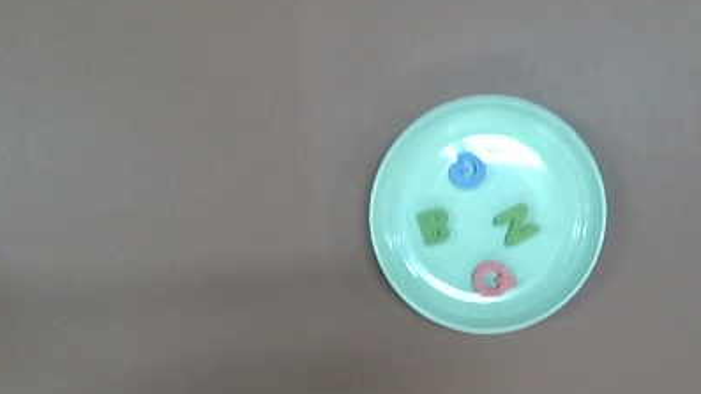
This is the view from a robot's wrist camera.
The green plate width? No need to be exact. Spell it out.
one hundred ninety-nine millimetres
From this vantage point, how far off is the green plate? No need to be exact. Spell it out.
five hundred ninety-one millimetres
